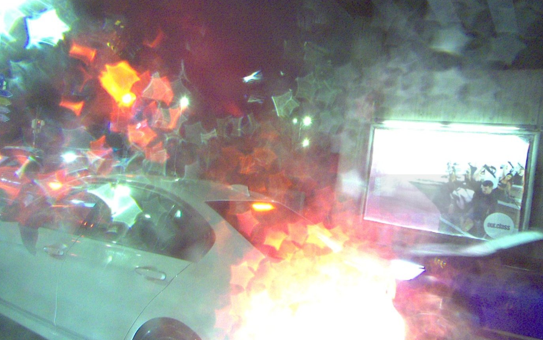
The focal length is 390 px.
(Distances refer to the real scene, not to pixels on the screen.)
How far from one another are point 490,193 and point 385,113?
326 cm

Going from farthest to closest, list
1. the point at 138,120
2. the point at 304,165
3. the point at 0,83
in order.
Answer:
the point at 0,83 → the point at 304,165 → the point at 138,120

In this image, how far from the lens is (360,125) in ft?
37.1

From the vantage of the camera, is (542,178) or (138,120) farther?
(138,120)

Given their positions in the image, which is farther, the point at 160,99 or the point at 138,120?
the point at 160,99

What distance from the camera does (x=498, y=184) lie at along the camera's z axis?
9.59m

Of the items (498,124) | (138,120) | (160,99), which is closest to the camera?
(498,124)

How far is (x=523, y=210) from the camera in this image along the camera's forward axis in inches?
366

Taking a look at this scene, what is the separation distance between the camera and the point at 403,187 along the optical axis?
34.5 feet

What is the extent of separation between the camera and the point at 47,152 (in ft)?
156

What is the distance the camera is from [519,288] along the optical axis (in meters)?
4.12

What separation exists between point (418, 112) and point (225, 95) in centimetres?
1982

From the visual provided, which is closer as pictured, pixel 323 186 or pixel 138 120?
pixel 138 120

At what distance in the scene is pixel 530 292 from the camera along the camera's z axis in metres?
4.09

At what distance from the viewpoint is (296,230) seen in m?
3.13

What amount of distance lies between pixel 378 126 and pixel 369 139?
414 mm

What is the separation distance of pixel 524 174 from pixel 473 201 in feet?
4.02

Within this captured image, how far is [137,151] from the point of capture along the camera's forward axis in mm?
12428

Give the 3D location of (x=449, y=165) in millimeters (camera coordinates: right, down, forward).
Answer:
(4505, -92, 10087)

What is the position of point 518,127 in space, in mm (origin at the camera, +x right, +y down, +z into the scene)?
(5526, -899, 9010)

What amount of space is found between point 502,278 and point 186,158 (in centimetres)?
6903

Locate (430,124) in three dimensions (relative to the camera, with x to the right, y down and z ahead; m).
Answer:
(3.92, -1.08, 9.85)

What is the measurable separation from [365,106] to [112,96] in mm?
54809
